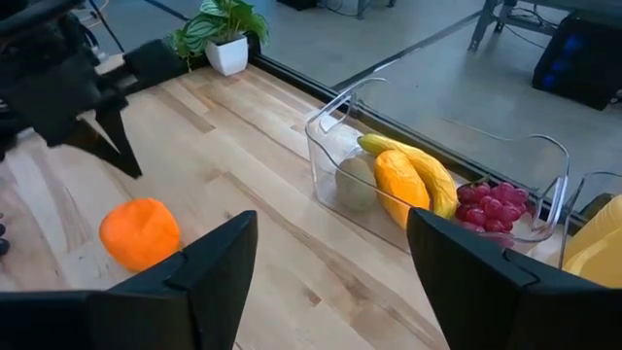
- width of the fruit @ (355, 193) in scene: 49 millimeters
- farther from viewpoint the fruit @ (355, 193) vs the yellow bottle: the fruit
